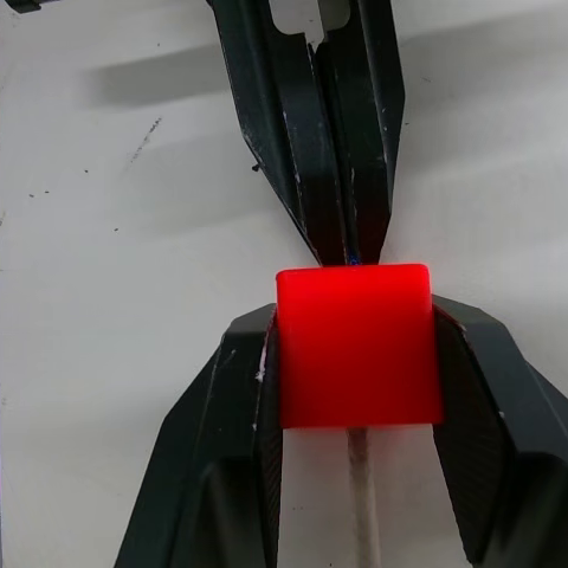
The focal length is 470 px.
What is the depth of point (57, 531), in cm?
9.9
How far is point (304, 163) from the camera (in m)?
0.096
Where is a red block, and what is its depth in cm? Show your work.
Location: (356, 343)
Edges: (356, 265), (362, 426)
Size in pixels = √((362 - 356)² + (426 - 265)²) = 161 px
Real size ≈ 2.9 cm
Depth = focal length × real size / size in pixels = 470 × 2.9 / 161 = 8.5 cm
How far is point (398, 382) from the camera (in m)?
0.081
